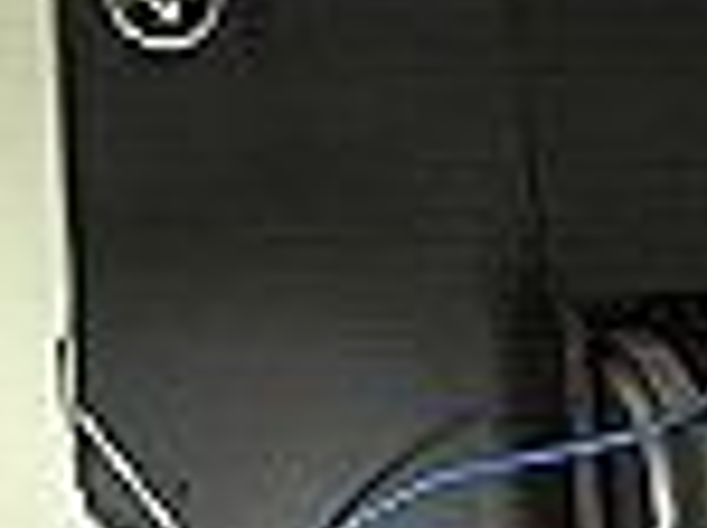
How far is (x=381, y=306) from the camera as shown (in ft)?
1.362

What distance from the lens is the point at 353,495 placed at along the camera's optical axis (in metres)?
0.403

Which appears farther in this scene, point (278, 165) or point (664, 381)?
point (278, 165)

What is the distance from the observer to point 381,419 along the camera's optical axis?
0.407 m

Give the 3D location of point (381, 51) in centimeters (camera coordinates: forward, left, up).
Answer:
(43.0, -1.5, 10.8)

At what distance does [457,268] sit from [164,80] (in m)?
0.169

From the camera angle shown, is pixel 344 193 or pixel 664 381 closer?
pixel 664 381

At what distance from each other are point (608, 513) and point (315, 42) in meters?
0.263

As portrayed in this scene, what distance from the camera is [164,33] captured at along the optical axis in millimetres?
418

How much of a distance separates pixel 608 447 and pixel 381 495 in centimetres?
11.0

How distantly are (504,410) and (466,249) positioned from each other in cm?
7.9

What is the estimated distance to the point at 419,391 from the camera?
0.408 metres

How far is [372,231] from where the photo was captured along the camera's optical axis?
0.420 meters

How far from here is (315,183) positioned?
423mm

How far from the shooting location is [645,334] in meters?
0.372

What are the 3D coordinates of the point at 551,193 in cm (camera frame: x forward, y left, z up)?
(45.6, -10.8, 3.8)

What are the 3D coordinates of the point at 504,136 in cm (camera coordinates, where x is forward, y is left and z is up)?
(42.6, -7.7, 6.5)

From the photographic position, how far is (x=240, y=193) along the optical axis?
1.386 feet

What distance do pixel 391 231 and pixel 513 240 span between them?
0.061 m

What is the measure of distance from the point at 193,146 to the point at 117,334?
0.314ft
